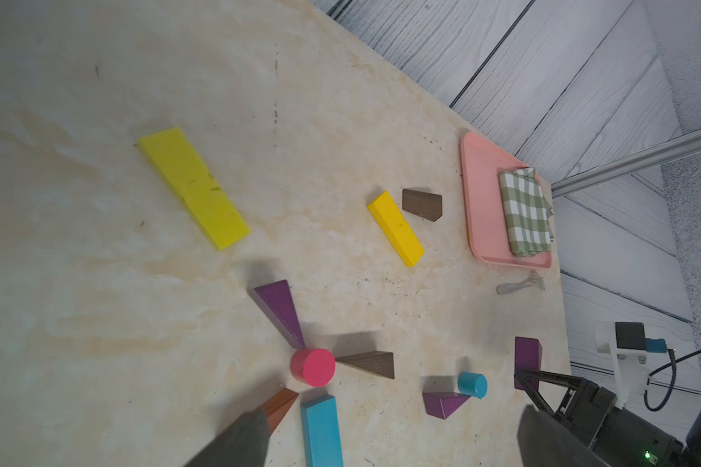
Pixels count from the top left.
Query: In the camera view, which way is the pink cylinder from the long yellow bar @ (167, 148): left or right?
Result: right
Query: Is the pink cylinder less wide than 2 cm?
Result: nope
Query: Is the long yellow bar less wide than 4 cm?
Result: yep
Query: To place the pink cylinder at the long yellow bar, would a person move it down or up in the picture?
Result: up
